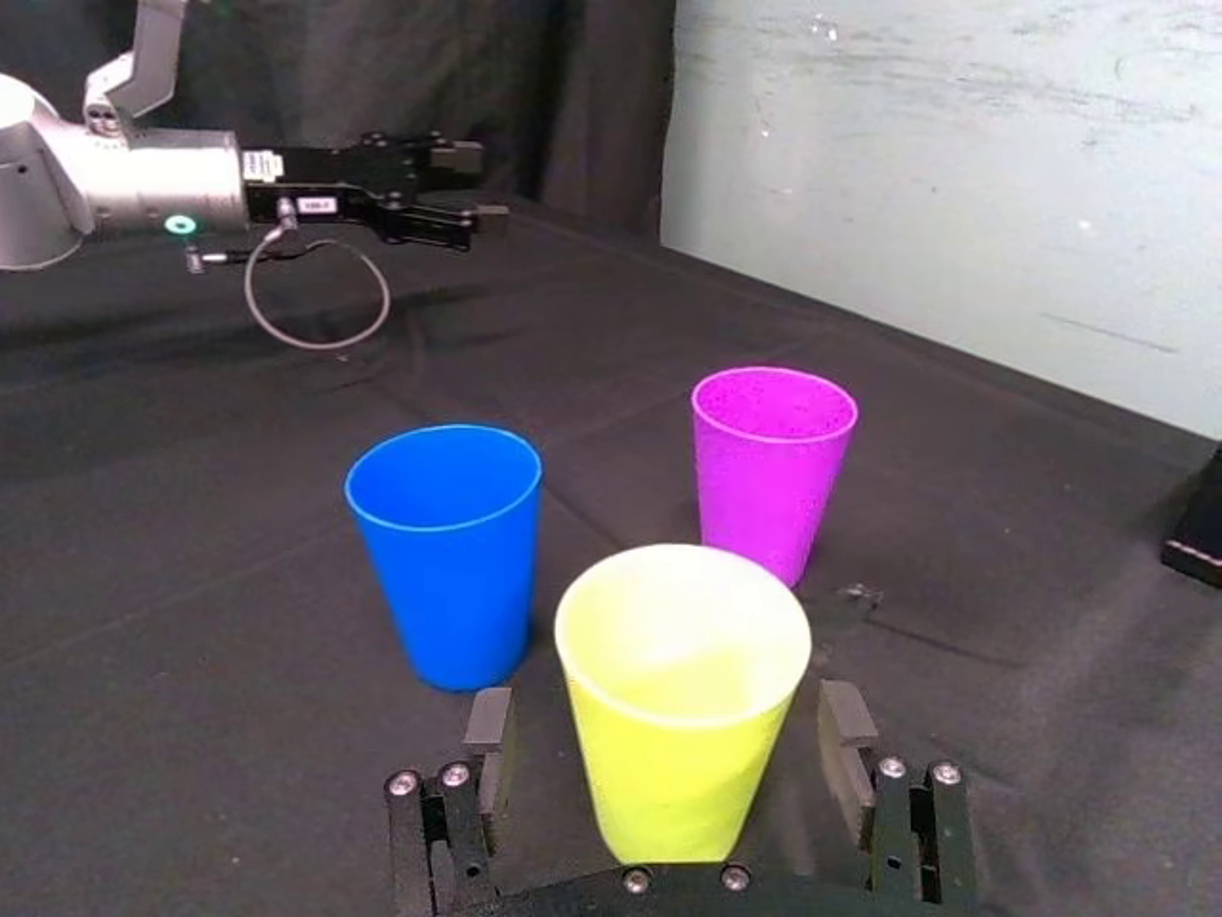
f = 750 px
how long the blue cup near (443, 497) in real life
Report lengths in cm. No need to be exact. Leave out the unit.
9
I want to know how far the blue cup near (443, 497) is from the camera. Report lengths in cm. No need to be exact. Leave out the unit.
29
Let's figure out how wide the blue cup near (443, 497) is. Report lengths in cm. No need to be exact. Leave out the unit.
5
